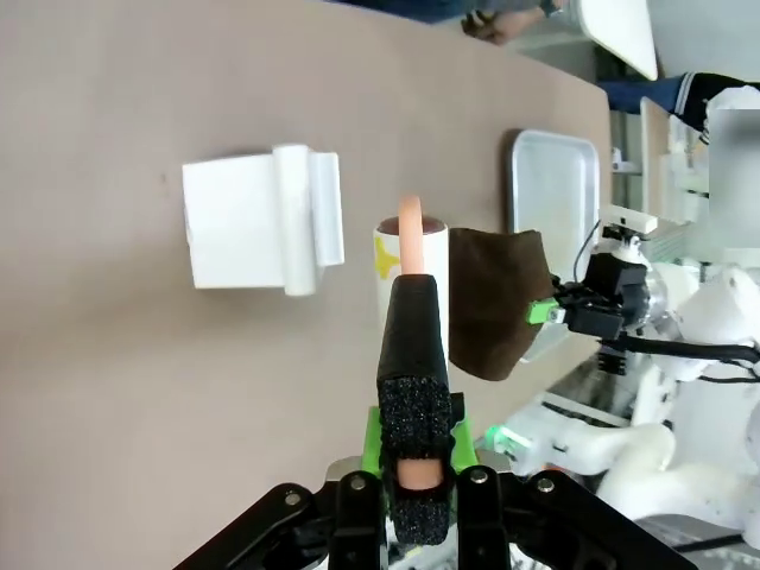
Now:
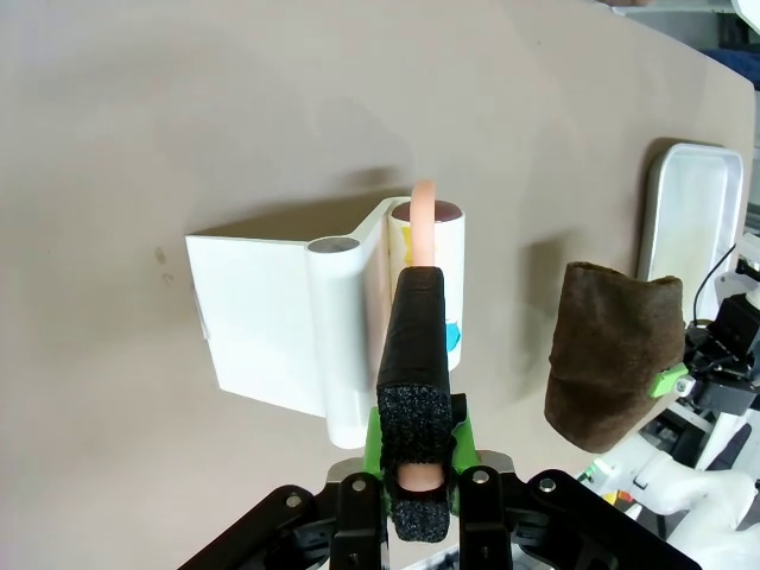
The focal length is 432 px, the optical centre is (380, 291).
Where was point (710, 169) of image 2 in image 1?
[564, 154]
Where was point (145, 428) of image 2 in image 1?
[132, 324]
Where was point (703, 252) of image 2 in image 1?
[570, 226]
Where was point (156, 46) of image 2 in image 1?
[172, 44]
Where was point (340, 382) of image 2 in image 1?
[293, 235]
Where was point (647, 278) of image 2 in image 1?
[512, 233]
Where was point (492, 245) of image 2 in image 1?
[385, 196]
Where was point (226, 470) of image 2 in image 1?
[194, 372]
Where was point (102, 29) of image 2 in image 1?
[139, 28]
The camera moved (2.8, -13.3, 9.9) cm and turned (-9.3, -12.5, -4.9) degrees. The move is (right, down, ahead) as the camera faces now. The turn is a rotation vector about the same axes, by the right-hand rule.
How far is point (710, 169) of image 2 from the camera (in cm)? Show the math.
Same point in image 1: (564, 154)
Lens distortion: too large to triangulate
Depth by eye ≈ 45.2 cm
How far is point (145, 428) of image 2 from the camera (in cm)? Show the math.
Same point in image 1: (132, 324)
Lens distortion: too large to triangulate
Depth by eye ≈ 25.0 cm
